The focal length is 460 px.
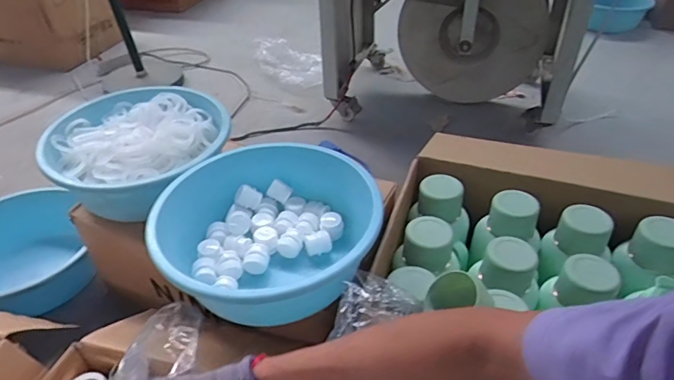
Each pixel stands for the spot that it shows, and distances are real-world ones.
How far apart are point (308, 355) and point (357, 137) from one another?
1300 millimetres

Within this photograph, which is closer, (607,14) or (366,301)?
(366,301)

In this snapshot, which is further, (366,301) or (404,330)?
(366,301)

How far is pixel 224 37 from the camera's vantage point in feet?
6.86

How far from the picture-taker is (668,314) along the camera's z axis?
244 mm

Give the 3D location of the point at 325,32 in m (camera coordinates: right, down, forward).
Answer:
(-0.038, -0.513, 1.504)

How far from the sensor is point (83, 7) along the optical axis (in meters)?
1.79

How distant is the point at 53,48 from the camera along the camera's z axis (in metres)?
1.95

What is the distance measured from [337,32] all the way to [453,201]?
2.664 feet

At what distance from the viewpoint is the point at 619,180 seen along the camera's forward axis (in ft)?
3.53

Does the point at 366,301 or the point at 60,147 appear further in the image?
the point at 60,147

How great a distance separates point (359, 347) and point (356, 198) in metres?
0.49

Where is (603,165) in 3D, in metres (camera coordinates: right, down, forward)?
(0.602, -0.055, 1.045)

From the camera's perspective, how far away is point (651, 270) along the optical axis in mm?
807

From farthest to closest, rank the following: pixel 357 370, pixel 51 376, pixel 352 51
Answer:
pixel 352 51 → pixel 51 376 → pixel 357 370

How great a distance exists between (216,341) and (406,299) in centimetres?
32.2

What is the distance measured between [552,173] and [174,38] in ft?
5.76

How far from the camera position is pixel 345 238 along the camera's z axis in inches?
33.51

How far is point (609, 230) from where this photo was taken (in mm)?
814

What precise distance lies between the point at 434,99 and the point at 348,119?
0.35 metres

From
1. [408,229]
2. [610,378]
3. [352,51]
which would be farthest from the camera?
[352,51]

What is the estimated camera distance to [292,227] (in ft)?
2.71

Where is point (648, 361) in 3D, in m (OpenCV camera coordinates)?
(0.167, 0.092, 0.248)
